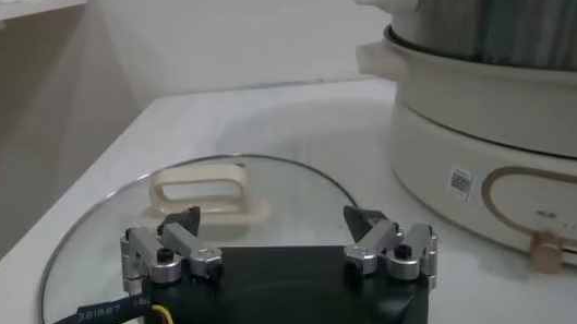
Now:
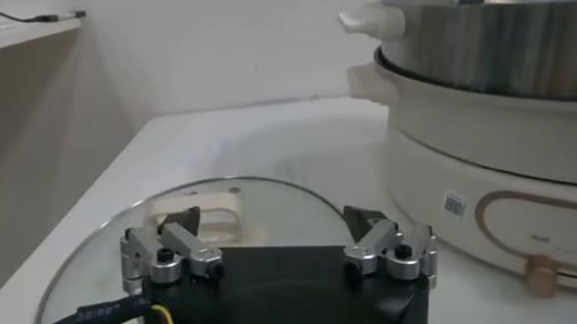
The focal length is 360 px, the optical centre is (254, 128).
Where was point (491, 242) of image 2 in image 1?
[496, 219]
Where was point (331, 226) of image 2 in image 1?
[335, 204]
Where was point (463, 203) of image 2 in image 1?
[469, 179]
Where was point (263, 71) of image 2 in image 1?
[270, 52]
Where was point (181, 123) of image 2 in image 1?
[186, 103]
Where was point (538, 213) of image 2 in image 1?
[546, 189]
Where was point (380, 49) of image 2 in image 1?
[390, 26]
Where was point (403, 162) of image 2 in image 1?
[409, 139]
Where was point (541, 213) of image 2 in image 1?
[549, 188]
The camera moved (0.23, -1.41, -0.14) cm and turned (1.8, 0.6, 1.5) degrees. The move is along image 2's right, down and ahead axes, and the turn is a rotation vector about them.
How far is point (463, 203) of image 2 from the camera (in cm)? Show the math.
In image 1: (469, 179)
Lens distortion: small
With the camera's turn undone = (469, 179) rotated by (-1.8, -0.6, -1.5) degrees = (466, 185)
Parallax in y = 185 - 203 = -18 px
Pixels from centre = 185 - 128 = 57 px
Depth = (focal length * move down - pixels from centre * move ahead) / parallax = (360 * (-1.41) - 57 * (-0.14)) / (-18) = (-507.6 - (-7.98)) / (-18) = -499.62 / (-18) = 27.8 cm
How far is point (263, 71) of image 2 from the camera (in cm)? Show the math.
In image 1: (270, 52)
Lens distortion: small
With the camera's turn undone = (270, 52) rotated by (-1.8, -0.6, -1.5) degrees = (264, 63)
Parallax in y = 63 - 71 = -8 px, too small to triangulate
Depth ~ 68.4 cm
